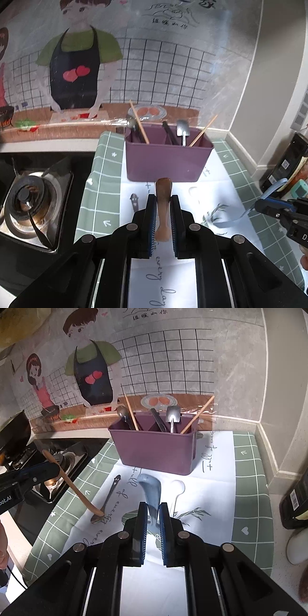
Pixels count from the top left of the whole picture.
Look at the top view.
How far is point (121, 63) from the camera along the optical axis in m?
0.333

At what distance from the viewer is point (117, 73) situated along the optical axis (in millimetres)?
349

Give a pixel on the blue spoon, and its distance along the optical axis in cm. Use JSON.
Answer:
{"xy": [268, 192], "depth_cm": 15.1}

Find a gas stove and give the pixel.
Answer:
[29,201]

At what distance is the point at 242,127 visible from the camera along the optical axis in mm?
435

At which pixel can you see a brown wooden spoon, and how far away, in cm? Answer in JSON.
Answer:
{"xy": [163, 189], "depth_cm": 13.0}

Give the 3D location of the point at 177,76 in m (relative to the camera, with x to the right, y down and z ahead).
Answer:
(0.063, -0.223, 0.374)

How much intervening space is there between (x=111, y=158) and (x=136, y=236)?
1.048 ft

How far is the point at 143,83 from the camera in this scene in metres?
0.378

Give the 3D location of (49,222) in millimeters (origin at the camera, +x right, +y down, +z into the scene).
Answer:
(-210, 132, 210)

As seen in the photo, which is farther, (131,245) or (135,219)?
(135,219)

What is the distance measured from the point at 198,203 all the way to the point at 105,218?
204 mm

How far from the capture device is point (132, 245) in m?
0.070

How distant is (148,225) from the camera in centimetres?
8.1

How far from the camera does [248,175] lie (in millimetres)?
370

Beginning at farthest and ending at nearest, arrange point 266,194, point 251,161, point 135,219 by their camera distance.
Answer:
point 251,161 → point 266,194 → point 135,219

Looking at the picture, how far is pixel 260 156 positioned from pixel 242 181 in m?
0.095

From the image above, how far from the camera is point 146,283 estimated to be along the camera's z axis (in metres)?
0.164

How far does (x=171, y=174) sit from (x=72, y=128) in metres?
0.344

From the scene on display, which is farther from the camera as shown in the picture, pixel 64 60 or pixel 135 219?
pixel 64 60

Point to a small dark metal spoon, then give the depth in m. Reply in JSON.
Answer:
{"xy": [134, 201], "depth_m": 0.296}

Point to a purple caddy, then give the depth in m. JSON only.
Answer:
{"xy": [169, 163], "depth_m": 0.309}
